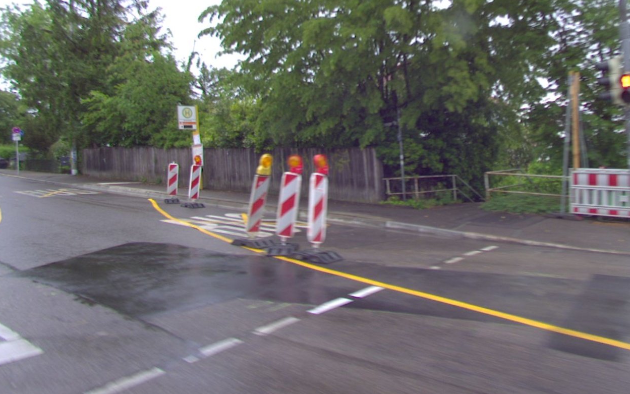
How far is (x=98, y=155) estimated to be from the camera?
30552 millimetres

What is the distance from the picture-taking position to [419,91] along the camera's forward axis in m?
14.2

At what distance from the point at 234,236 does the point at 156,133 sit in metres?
15.1

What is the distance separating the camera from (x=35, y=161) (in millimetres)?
41772

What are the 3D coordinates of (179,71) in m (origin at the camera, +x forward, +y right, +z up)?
(25.42, -6.62, 6.07)

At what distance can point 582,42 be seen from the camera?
11494 mm

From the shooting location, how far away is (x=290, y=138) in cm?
1737

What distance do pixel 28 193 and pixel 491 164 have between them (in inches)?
737

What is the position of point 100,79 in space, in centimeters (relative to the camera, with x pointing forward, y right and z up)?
(2815, -1143, 615)

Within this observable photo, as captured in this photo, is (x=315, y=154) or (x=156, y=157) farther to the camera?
(x=156, y=157)

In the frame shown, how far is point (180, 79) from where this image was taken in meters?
25.2

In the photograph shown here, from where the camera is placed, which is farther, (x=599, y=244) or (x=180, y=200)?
(x=180, y=200)

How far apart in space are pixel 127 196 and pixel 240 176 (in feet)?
15.0

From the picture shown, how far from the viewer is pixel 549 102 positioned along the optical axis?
1231cm

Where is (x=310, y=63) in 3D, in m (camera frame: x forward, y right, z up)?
(15.99, -0.11, 4.14)

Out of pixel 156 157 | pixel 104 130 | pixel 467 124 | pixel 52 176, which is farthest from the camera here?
pixel 52 176

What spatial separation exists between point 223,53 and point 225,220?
26.0 ft

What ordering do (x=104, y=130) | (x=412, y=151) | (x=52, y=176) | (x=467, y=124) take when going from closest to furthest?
(x=412, y=151)
(x=467, y=124)
(x=104, y=130)
(x=52, y=176)

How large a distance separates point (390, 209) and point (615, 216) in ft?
19.2

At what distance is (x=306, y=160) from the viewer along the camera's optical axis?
1675 cm

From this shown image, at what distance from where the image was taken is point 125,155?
90.4 ft

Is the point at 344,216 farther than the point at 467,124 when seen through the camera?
No

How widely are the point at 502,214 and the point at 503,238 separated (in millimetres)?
2670
